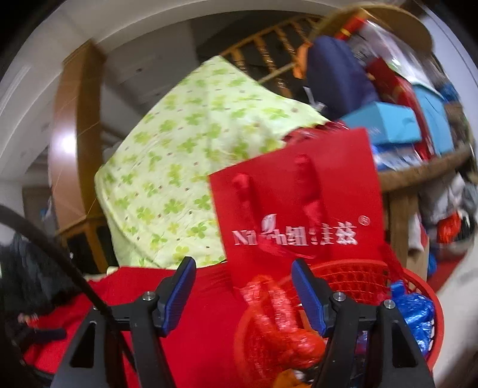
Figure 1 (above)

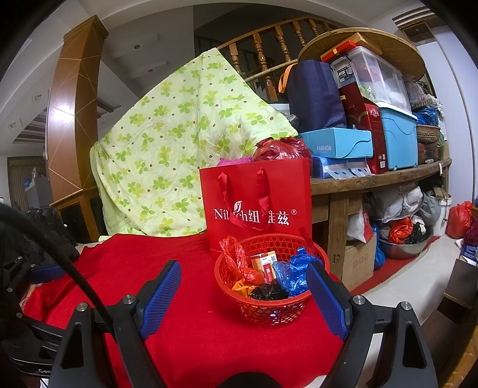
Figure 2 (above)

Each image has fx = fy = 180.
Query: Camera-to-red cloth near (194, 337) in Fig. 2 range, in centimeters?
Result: 32.5 centimeters or so.
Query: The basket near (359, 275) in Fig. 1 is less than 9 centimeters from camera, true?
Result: No
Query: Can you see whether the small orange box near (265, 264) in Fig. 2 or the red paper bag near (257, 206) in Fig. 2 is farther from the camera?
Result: The more distant is the red paper bag.
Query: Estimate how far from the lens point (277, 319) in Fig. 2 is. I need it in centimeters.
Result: Looks like 31.9 centimeters.
